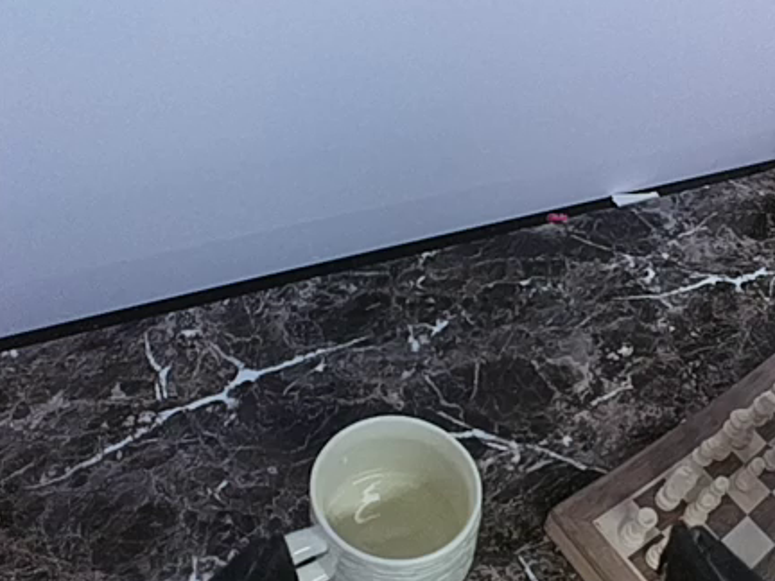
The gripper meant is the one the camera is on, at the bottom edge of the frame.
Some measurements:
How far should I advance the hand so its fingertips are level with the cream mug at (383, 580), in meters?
Approx. 0.126 m
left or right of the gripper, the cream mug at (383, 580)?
Left
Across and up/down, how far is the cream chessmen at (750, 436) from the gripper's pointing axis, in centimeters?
20.7 cm right; 21.0 cm down
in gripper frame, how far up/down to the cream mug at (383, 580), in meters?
0.188 m down
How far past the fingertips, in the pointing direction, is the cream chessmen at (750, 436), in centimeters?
Approx. 25.3 cm
